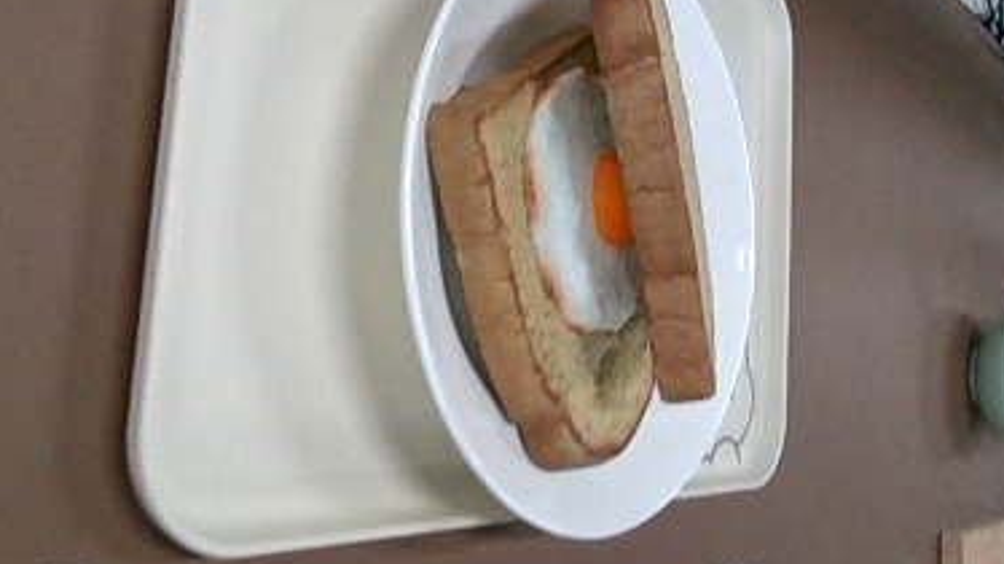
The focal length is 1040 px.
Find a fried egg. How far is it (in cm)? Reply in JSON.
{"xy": [578, 202], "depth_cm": 34.8}
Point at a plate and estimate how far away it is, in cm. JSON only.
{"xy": [506, 468], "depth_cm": 33.1}
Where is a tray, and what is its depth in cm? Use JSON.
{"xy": [277, 213], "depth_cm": 29.8}
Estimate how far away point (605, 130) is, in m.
0.364
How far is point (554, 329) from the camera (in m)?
0.337
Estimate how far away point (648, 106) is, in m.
0.329
